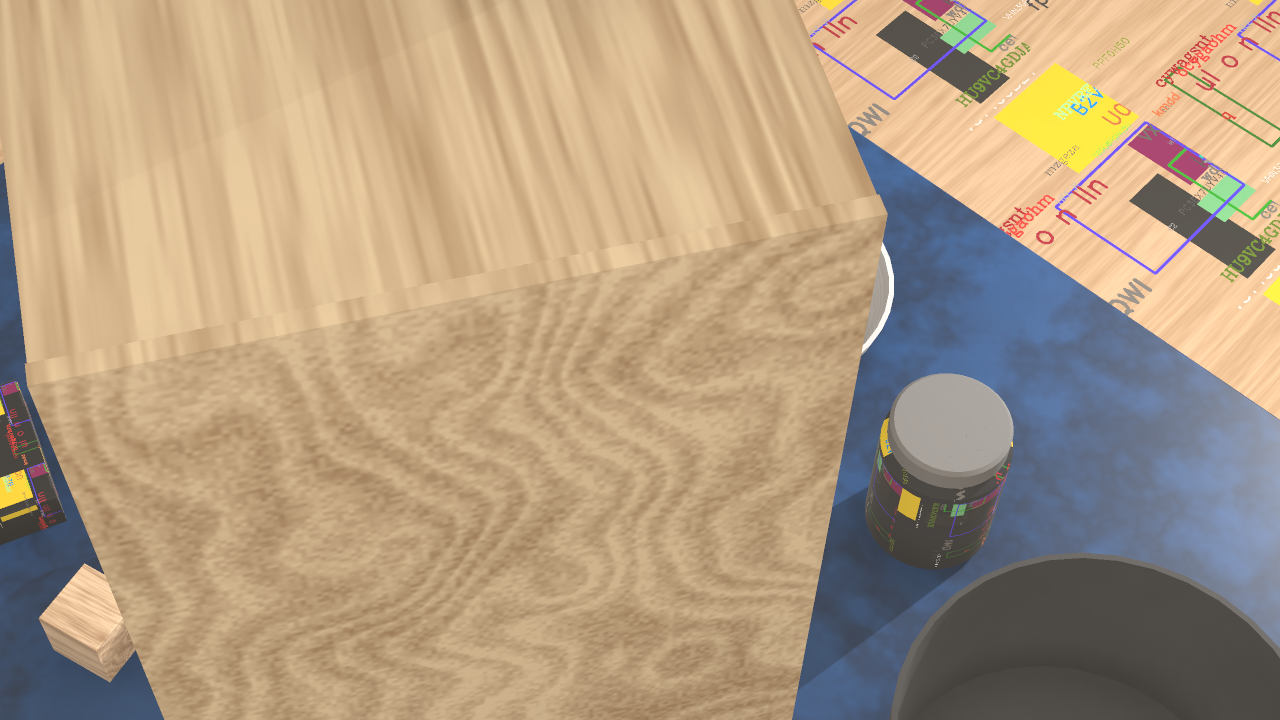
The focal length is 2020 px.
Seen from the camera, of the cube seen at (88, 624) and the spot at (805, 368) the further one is the cube seen at (88, 624).
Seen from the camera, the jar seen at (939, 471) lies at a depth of 102.5cm.
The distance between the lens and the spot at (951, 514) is 105.0cm.
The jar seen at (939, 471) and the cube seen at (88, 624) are 44.1cm apart.
